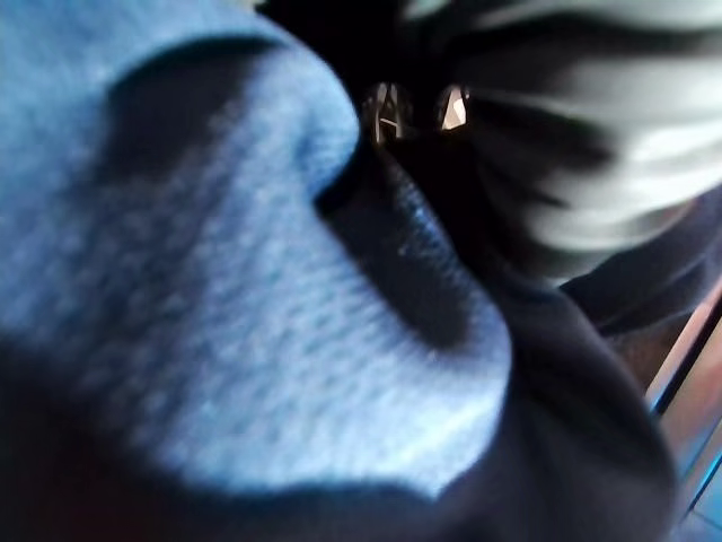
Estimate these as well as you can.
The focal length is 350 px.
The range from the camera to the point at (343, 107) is 6.1 cm.
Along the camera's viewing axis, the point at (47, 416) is 4.4 cm out.
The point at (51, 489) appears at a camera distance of 4.1 cm.
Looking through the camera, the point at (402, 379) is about 5.8 cm away.
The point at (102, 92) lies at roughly 5.1 cm from the camera.
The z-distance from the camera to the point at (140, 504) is 4.3 cm.
